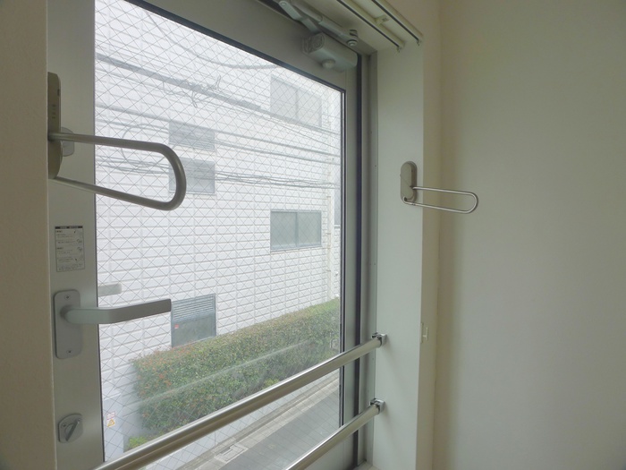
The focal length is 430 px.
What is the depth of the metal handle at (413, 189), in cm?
102.0
